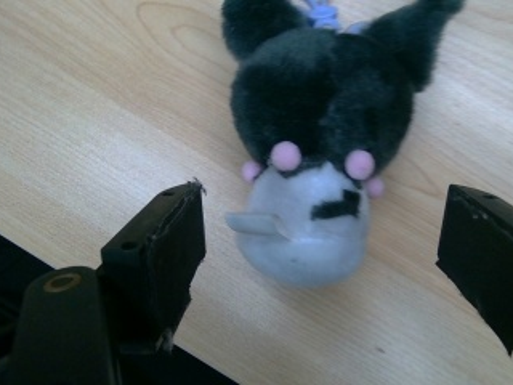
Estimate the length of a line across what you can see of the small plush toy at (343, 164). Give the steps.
Real span ≈ 8.7 cm
Edge pixels: (343, 32), (343, 278)
Apparent span = 278 − 32 = 246 px
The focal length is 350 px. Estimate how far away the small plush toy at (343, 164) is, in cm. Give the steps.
Distance from the camera = focal length × real span / apparent span = 350 × 8.7 / 246 = 12.4 cm
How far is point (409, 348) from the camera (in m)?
0.169
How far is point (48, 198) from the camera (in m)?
0.179
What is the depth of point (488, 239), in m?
0.080
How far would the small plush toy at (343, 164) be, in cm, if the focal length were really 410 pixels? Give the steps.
Distance from the camera = focal length × real span / apparent span = 410 × 8.7 / 246 = 14.5 cm
